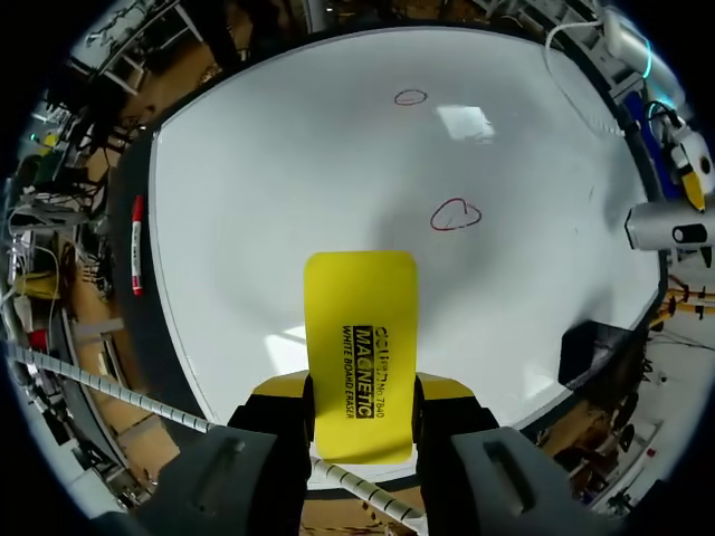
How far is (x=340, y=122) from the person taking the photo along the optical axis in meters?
0.21

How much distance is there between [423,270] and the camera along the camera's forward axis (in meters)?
0.21

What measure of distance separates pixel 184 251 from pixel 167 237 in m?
0.04

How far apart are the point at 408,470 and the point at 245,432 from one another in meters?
0.27

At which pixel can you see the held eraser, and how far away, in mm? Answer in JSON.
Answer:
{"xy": [361, 346], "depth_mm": 90}

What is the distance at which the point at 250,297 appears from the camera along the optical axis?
0.700ft

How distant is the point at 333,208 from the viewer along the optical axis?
210 millimetres

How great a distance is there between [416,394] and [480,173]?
0.22 metres

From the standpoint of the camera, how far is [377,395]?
8.8cm

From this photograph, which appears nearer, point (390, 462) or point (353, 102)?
point (390, 462)

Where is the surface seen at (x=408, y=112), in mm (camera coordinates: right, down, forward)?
(48, -173, 207)

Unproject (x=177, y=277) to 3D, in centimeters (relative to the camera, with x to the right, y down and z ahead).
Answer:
(-22.3, 0.5, 21.7)

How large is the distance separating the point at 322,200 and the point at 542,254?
238 mm

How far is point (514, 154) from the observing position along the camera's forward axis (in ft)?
0.66

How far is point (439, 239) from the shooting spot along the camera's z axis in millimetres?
207

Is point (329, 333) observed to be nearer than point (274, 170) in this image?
Yes

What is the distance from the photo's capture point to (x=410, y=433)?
3.36 inches
